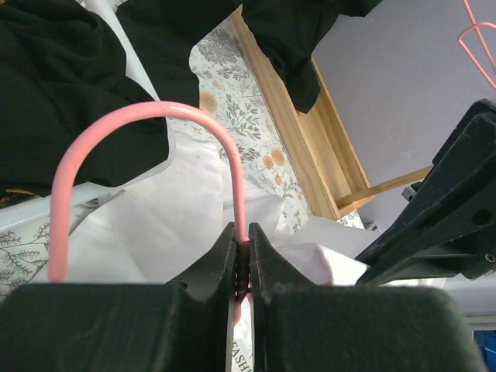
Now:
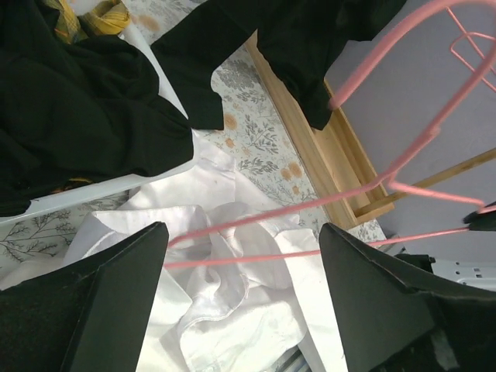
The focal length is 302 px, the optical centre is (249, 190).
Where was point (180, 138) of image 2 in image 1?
[153, 132]
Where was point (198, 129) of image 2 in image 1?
hidden
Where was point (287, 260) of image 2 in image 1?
hidden
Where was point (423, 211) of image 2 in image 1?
[402, 201]
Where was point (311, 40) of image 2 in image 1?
[300, 12]
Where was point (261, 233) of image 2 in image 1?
hidden
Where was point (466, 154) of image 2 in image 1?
hidden
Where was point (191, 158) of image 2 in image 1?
[166, 157]
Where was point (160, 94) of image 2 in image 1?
[127, 75]
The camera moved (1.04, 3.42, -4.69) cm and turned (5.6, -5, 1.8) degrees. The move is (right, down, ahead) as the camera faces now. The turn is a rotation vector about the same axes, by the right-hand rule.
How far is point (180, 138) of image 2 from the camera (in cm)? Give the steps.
In image 1: (153, 132)
Lens distortion: small
With the camera's turn undone = (153, 132) rotated by (-5.6, 5, -1.8) degrees = (181, 166)
Disparity in y = 166 - 138 = 28 px
Pixels from centre = 166 - 190 = -24 px
Depth = (focal length × move down - pixels from centre × move ahead) / disparity = (302 × 3.42 - (-24) × (-4.69)) / 28 = (1032.84 - 112.56) / 28 = 920.28 / 28 = 32.9 cm
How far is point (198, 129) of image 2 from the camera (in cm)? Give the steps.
In image 1: hidden, so can't triangulate
Depth by eye ≈ 51.9 cm
